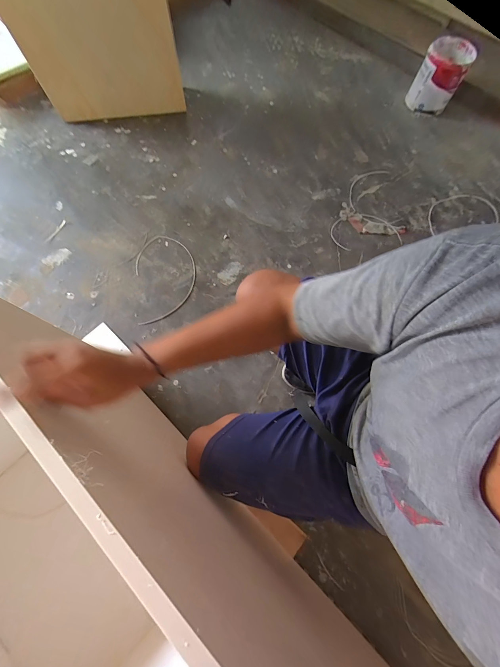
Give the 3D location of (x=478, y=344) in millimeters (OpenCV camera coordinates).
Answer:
(165, 8, 198)

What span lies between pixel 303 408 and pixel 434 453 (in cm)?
34.0

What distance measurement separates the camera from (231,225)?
1.035m

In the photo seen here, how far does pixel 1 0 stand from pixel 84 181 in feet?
1.799

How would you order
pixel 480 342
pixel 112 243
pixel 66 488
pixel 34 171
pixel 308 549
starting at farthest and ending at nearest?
1. pixel 34 171
2. pixel 112 243
3. pixel 308 549
4. pixel 66 488
5. pixel 480 342

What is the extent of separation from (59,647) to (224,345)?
910 millimetres

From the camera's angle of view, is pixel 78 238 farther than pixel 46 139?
No

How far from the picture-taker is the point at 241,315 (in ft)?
1.180

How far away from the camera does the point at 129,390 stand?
1.066 feet

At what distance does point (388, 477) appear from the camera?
30.7cm

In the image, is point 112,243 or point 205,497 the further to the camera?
point 112,243

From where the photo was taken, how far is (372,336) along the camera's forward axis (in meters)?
0.287

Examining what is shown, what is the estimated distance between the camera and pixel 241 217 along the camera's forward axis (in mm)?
1041

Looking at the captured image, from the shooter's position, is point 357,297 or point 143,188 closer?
point 357,297

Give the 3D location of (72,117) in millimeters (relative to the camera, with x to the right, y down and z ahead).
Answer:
(-800, -969, 1233)

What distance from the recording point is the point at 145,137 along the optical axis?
1.165m

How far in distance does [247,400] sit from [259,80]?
1507 millimetres

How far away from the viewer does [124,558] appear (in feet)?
0.780

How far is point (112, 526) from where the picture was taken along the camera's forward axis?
0.809 ft

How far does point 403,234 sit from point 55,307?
1.255 metres

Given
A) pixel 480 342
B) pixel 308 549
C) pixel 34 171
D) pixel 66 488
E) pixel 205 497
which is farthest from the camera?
pixel 34 171

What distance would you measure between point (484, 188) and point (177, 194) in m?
1.303

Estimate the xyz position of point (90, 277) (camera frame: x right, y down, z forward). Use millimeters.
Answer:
(-551, -194, 948)
